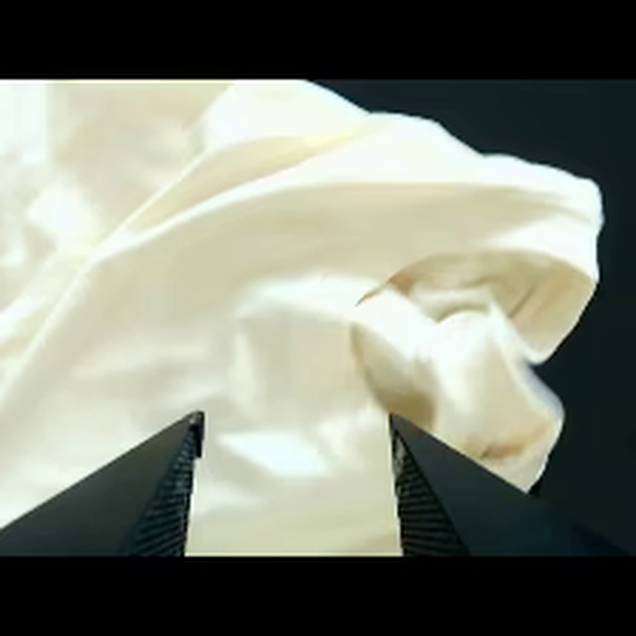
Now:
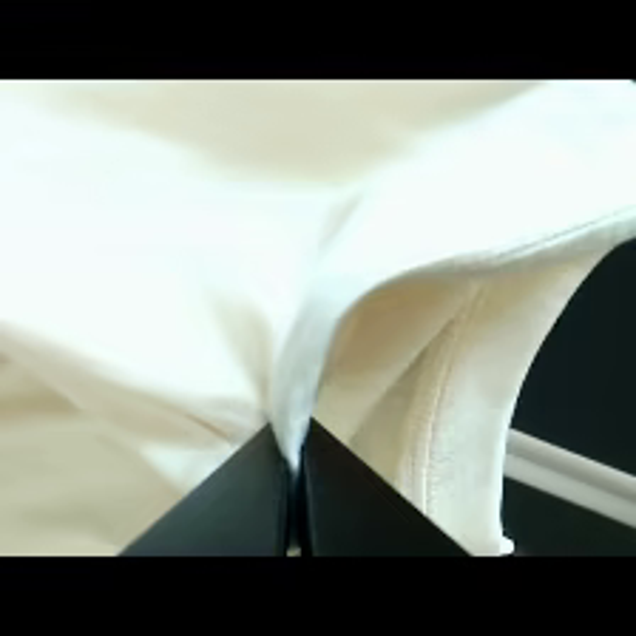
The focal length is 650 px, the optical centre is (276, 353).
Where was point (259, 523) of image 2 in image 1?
on the gripper
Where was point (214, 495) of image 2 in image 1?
on the gripper
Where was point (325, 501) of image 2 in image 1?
on the gripper
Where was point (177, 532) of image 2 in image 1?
on the gripper
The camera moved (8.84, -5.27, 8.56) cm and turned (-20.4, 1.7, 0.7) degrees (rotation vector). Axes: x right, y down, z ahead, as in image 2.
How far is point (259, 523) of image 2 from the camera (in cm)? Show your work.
In image 1: it moves with the camera, so can't triangulate
Depth ≈ 10.7 cm
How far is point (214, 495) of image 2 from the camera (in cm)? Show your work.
In image 1: it moves with the camera, so can't triangulate
Depth ≈ 11.5 cm
